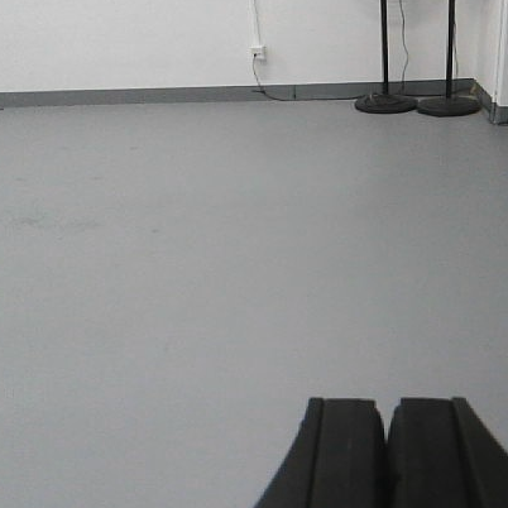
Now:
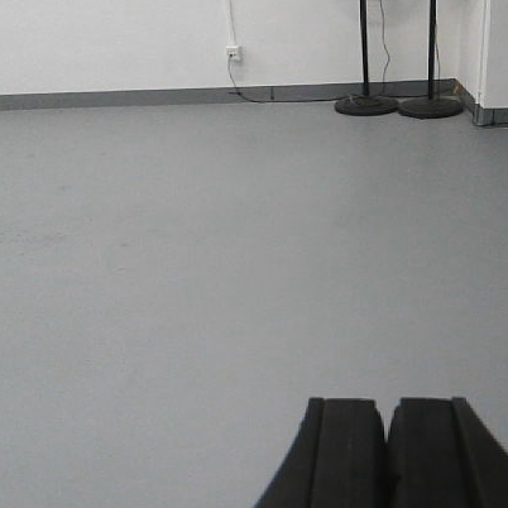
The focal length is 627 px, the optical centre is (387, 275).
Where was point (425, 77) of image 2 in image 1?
[443, 77]
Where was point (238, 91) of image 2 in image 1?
[262, 89]
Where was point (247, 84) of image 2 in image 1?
[270, 82]
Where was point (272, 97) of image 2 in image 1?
[294, 96]
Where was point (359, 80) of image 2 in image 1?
[379, 79]
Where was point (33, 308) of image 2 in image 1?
[70, 287]
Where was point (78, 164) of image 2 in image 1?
[110, 157]
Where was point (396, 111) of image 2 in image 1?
[414, 110]
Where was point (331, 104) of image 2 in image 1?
[352, 102]
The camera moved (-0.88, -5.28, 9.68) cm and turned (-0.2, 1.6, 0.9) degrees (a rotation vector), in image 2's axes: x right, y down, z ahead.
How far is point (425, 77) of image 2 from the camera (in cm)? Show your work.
Match in image 1: (443, 77)
Lens distortion: small
Corrected for the turn = (443, 77) rotated by (0.2, -1.6, -0.9) degrees = (422, 74)
Shift in x = 422 - 425 = -3 px, too small to triangulate
Depth by eye ≈ 393.1 cm
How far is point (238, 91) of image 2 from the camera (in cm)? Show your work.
Match in image 1: (262, 89)
Lens distortion: small
Corrected for the turn = (262, 89) rotated by (0.2, -1.6, -0.9) degrees = (241, 88)
Shift in x = 241 - 238 = 3 px, too small to triangulate
Depth by eye ≈ 393.7 cm
